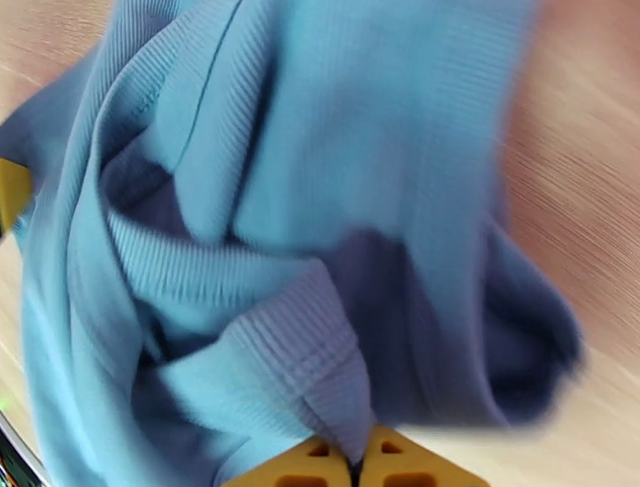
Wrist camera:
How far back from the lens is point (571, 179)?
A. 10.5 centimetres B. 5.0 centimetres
A
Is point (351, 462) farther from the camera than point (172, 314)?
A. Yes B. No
B
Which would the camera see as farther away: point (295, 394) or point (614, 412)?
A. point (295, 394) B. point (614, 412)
B
